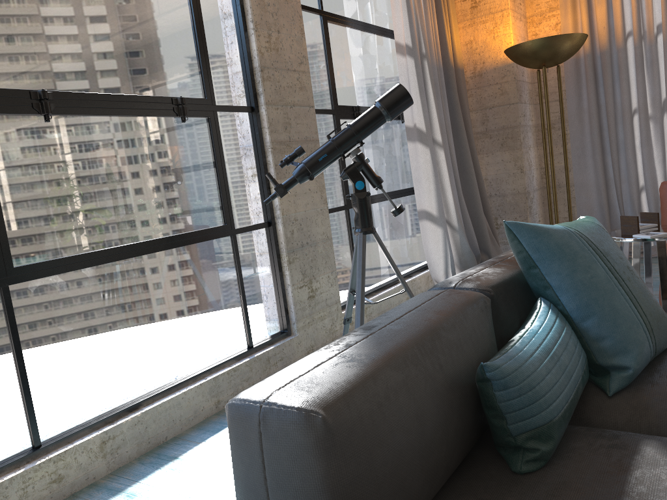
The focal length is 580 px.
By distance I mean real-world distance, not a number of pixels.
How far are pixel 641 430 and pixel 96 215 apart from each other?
6.61ft

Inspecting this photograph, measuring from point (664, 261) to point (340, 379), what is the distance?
189 centimetres

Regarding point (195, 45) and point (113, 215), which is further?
point (195, 45)

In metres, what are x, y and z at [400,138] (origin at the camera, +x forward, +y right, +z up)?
(4.51, 0.52, 0.87)

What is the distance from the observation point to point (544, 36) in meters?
5.36

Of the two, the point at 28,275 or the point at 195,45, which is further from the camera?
the point at 195,45

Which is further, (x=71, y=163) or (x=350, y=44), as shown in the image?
(x=350, y=44)

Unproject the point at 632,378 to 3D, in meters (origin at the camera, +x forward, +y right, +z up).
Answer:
(1.47, 0.76, -0.33)

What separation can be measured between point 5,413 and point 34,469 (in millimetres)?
218

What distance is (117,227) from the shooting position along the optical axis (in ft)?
7.87

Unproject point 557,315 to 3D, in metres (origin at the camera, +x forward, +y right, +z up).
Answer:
(1.52, 0.59, -0.17)

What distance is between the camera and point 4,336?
201 cm

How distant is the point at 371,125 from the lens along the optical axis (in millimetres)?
2633

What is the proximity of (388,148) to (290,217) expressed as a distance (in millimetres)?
1424

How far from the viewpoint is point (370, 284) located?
4.05 m

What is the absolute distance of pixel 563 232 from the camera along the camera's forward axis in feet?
5.35

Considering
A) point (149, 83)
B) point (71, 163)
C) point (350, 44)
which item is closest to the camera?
point (71, 163)

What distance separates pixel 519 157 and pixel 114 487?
4.28 m

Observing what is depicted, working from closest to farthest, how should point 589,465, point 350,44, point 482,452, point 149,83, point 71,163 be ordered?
point 589,465
point 482,452
point 71,163
point 149,83
point 350,44

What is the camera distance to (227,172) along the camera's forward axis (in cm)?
294

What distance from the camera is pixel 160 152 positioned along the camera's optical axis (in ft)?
8.51

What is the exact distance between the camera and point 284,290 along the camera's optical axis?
3.23 metres

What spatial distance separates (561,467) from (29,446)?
5.94ft
